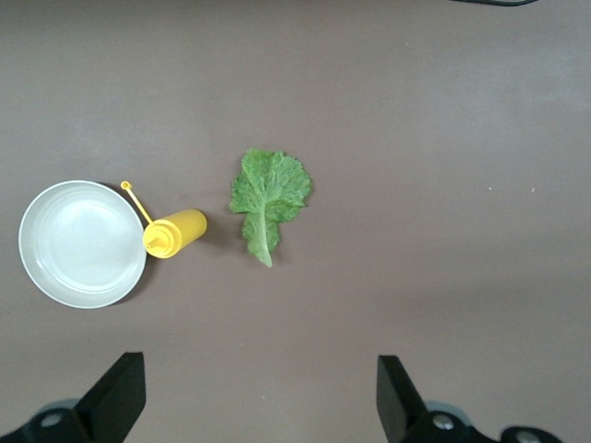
Prompt: pixel 104,117 or pixel 547,438 nearer to camera
Response: Pixel 547,438, I think.

Prompt: From where this photo was taken, how far away is the lettuce leaf @ 267,198?
Response: 58.7 cm from the camera.

Prompt: Give me the range from the camera to the yellow squeeze bottle @ 175,234.
Response: 47.3 cm.

Prompt: What's the depth of pixel 556,351 in this frame?
Response: It's about 62.9 cm away.

Prompt: Tell me how far it is between the yellow squeeze bottle @ 175,234 and pixel 104,117.
Response: Best guess: 26.2 cm.

Prompt: Depth check: which is nearer the camera, pixel 101,391 or pixel 504,314?
Response: Pixel 101,391 sits closer.

Prompt: Let me know the depth of pixel 237,242.
Response: 61.9 cm, roughly.

